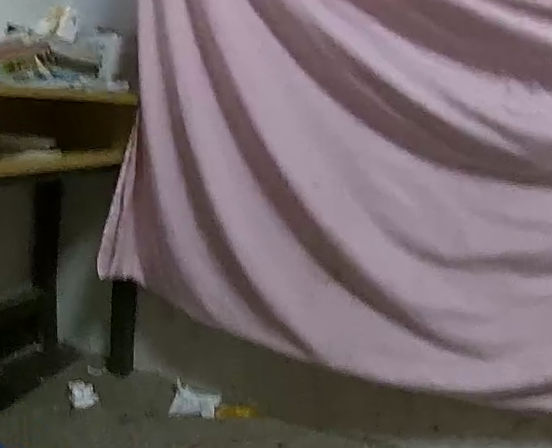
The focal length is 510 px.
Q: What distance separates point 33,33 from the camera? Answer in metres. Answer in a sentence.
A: That's 0.934 m.
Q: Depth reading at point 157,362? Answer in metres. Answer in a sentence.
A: That's 1.263 m.
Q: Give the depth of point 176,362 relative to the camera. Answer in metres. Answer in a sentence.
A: That's 1.246 m.
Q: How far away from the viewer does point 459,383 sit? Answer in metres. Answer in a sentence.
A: The camera is 0.928 m from point 459,383.
